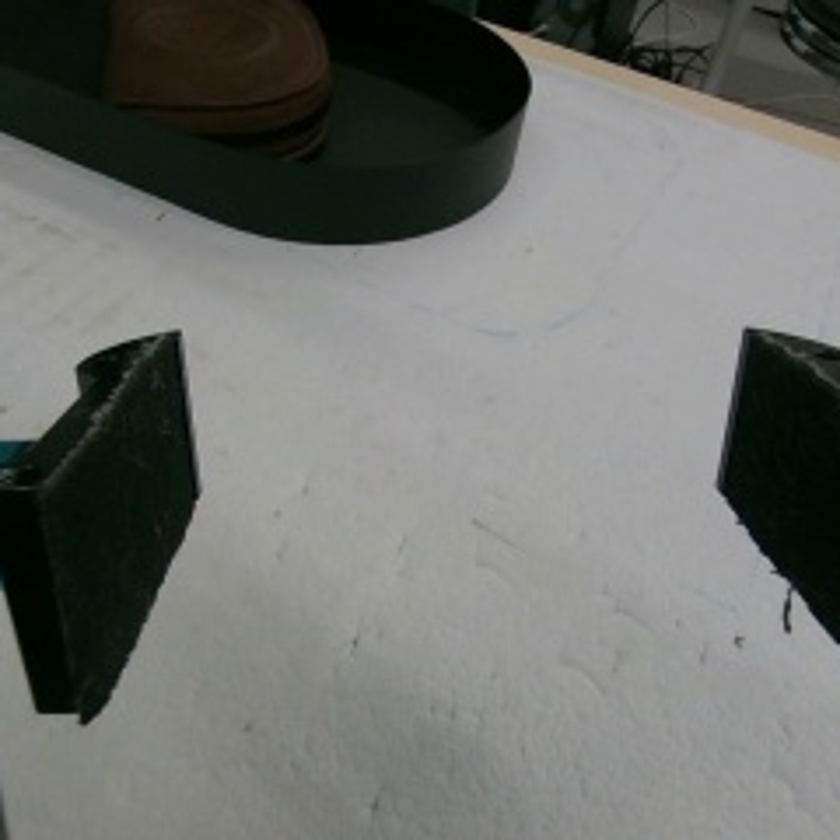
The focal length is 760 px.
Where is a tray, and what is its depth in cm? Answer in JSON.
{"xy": [236, 187], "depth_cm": 24.7}
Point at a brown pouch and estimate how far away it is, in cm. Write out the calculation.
Pixel: (215, 61)
Edge pixels: (106, 78), (330, 78)
Span in pixels = 330 - 106 = 224 px
True span ≈ 8.2 cm
Depth = focal length * true span / span in pixels = 760 * 8.2 / 224 = 27.8 cm
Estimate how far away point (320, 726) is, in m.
0.148
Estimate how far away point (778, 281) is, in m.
0.267
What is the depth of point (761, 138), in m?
0.346
